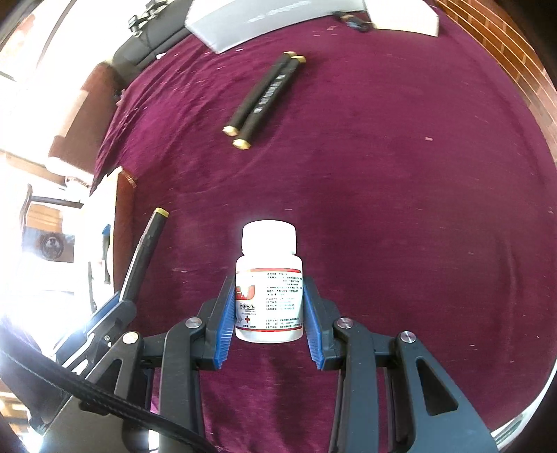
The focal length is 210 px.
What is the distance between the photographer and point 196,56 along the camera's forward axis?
32.2 cm

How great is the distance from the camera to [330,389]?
0.140m

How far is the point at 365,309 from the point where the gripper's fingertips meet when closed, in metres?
0.076

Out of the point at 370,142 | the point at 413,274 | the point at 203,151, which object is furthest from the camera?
the point at 203,151

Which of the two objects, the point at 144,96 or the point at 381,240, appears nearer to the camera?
the point at 381,240

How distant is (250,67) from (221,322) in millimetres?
324

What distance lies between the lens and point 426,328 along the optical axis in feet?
0.392

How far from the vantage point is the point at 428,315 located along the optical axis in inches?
4.77

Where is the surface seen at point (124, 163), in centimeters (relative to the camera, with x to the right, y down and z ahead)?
(-30.2, -14.6, 35.4)

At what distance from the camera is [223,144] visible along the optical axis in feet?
0.762

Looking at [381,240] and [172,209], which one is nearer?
[381,240]

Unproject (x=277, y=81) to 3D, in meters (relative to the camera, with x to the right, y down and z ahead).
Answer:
(0.009, -0.173, 0.200)

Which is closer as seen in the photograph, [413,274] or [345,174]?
[413,274]

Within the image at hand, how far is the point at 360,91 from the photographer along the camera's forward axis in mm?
172

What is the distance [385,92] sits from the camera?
0.524ft

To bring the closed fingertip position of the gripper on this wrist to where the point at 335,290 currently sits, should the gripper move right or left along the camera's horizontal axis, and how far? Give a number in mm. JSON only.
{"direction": "right", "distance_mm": 50}

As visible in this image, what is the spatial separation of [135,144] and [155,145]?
9.4 centimetres

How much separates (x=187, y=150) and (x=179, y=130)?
57 millimetres

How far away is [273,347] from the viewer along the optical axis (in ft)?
0.553

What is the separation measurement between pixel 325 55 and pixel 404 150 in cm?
16.9

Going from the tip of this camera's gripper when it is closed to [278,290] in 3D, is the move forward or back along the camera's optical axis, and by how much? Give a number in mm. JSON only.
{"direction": "back", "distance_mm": 31}

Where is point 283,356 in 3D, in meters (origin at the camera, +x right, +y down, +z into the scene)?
(0.012, 0.106, 0.163)

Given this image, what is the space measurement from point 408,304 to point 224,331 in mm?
132

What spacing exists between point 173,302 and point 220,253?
0.297 feet

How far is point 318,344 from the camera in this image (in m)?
0.073

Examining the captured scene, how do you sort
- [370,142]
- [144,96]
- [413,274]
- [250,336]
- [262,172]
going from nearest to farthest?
1. [250,336]
2. [413,274]
3. [370,142]
4. [262,172]
5. [144,96]

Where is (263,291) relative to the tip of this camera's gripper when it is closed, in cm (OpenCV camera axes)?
(-0.4, -1.0, -3.2)
